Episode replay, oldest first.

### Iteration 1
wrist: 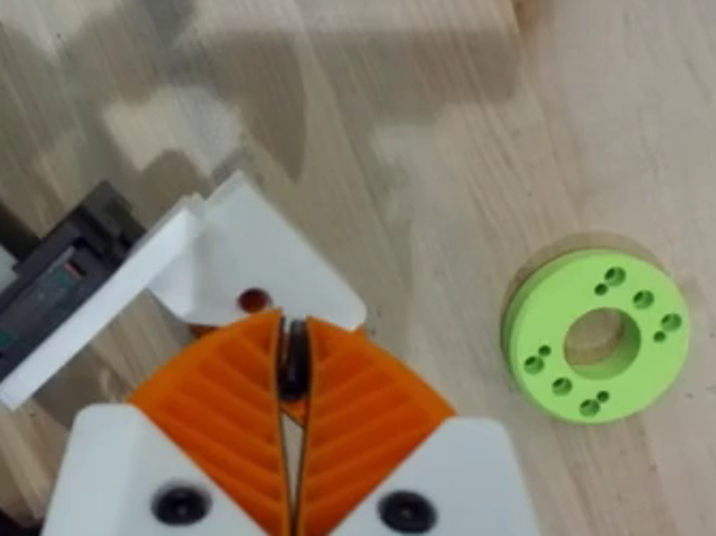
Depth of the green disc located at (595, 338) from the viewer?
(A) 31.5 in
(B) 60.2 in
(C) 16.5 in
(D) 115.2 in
(C)
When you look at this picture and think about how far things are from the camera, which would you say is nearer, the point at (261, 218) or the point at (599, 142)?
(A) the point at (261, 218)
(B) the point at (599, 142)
(A)

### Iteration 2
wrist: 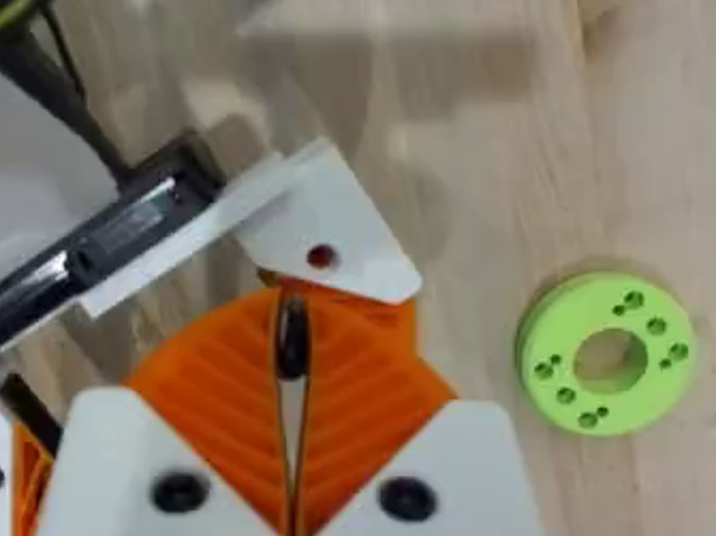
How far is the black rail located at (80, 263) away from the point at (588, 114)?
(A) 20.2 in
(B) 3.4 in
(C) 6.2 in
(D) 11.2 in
(D)
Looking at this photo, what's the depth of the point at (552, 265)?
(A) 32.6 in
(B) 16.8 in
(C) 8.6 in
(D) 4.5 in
(B)

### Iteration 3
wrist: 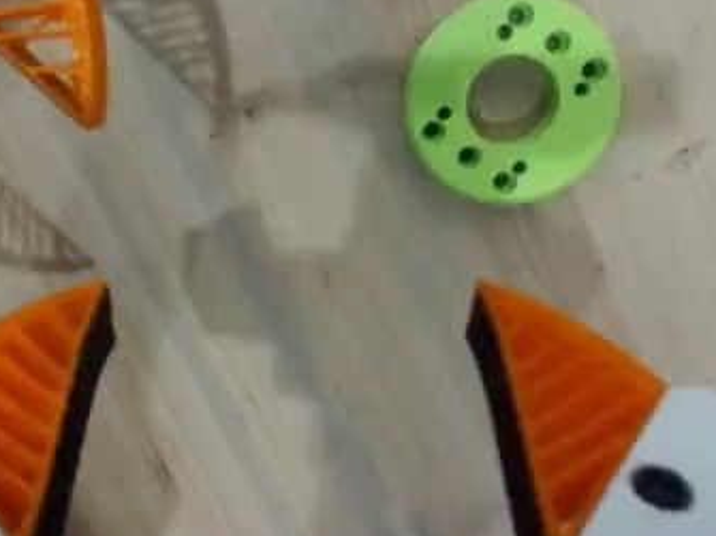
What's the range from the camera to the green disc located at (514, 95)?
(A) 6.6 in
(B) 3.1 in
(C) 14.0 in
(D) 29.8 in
(C)
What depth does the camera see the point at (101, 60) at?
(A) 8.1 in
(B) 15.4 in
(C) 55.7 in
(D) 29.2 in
(A)
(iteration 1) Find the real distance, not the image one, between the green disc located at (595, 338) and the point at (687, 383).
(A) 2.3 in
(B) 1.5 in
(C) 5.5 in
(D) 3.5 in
(A)
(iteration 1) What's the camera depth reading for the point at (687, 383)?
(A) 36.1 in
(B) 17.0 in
(B)
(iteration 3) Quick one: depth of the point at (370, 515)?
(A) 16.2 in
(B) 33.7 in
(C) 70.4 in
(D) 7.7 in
(A)
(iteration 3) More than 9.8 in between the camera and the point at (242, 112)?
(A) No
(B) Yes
(B)
